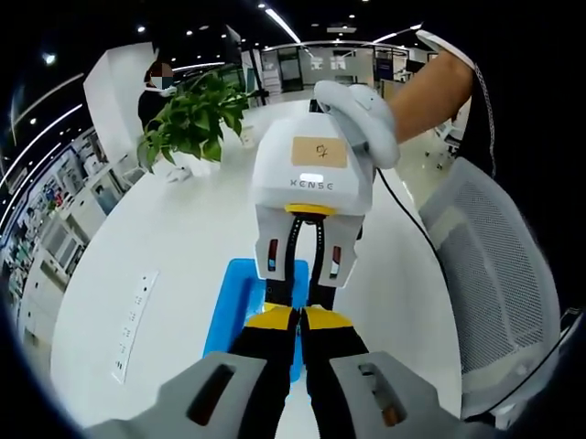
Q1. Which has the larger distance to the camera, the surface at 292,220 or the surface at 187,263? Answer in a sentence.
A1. As for the surface at 292,220 and the surface at 187,263, the farther away is the surface at 187,263.

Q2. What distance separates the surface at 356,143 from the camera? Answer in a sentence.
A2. From where the picture was taken, the surface at 356,143 is about 9.3 cm away.

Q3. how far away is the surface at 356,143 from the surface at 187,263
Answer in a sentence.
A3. Taking depth into account, the surface at 187,263 and the surface at 356,143 are 39.2 cm apart.

